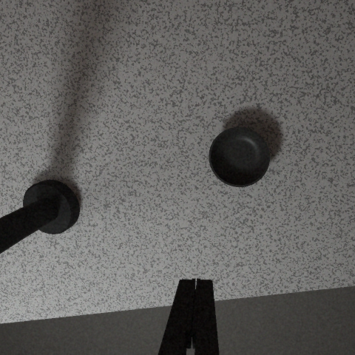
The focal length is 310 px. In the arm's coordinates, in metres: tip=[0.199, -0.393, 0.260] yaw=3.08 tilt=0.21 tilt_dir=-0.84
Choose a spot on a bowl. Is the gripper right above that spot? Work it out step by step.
Bowl: pixel (239, 157)
Going straight down, the gripper lands at: (242, 162)
Offset right in the image ≈ -0.005 m
Offset up in the image ≈ 0.008 m
Image right, in the arm's axes = (cos(yaw), sin(yaw)) = (cos(3.08), sin(3.08)) = (-0.998, 0.062)
Image up, in the arm's axes = (-sin(yaw), cos(yaw)) = (-0.062, -0.998)
Move = offset right × image right + offset up × image up = -0.005 × (-0.998, 0.062) + 0.008 × (-0.062, -0.998) = (0.004, -0.008) m
New position = tip + move = (0.199, -0.393) + (0.004, -0.008) = (0.203, -0.401) m
Distance to move = √(0.004² + (-0.008)²) = 0.009 m
Lined up (within 0.02 m)? 0.009 < 0.02, so yes
